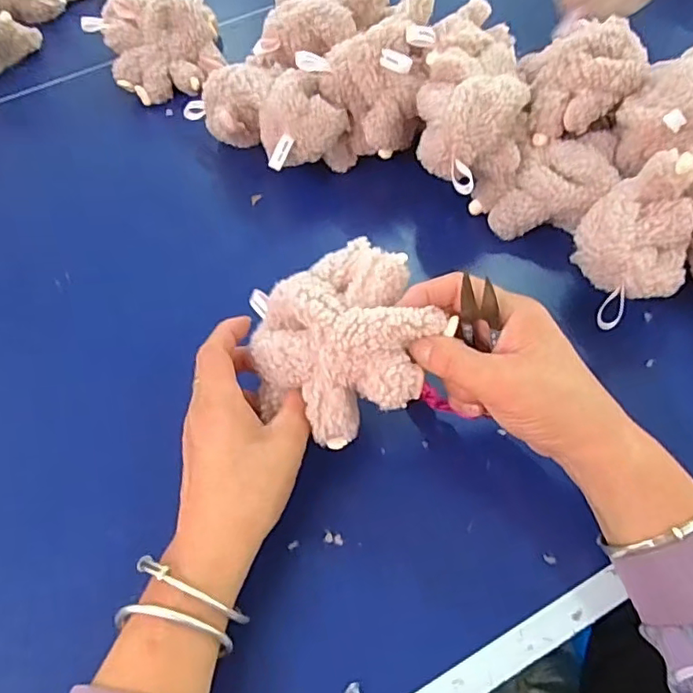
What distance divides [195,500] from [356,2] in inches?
18.75

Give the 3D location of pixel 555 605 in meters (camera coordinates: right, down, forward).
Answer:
(0.123, 0.152, 0.335)

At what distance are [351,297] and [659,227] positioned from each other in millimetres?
227

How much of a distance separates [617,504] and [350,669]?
0.174m

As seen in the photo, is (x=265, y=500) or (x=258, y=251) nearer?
(x=265, y=500)

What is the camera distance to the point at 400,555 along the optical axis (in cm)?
35.8

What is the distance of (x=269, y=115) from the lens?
1.639 feet

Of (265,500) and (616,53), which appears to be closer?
(265,500)

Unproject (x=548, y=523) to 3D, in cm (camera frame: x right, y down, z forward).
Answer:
(12.7, 11.1, 35.8)

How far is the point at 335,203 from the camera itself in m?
0.540

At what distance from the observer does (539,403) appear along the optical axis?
0.995 ft

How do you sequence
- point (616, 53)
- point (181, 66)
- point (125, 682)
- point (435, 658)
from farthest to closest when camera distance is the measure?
point (181, 66), point (616, 53), point (435, 658), point (125, 682)

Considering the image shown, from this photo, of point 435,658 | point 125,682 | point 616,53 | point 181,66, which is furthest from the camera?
point 181,66

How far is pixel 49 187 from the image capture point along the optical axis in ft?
1.980

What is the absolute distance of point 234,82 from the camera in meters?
0.509

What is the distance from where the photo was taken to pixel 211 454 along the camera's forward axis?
13.04 inches

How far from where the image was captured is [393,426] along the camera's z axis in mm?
401

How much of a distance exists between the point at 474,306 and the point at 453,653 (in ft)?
0.649

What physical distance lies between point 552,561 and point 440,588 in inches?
2.74

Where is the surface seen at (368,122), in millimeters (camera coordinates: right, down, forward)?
(19, -191, 488)

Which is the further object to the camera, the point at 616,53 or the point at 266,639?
the point at 616,53

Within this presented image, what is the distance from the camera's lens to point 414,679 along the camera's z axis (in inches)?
12.60

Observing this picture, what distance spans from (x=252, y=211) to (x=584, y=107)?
0.301 meters
